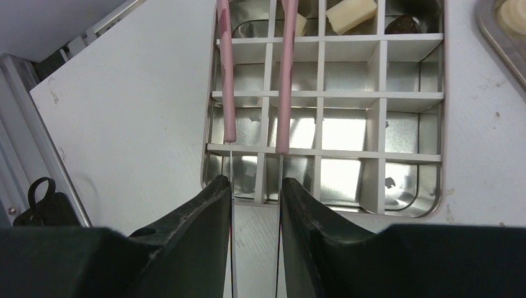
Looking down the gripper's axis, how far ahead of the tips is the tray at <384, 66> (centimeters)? 10 cm
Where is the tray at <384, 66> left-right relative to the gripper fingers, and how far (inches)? 4 in right
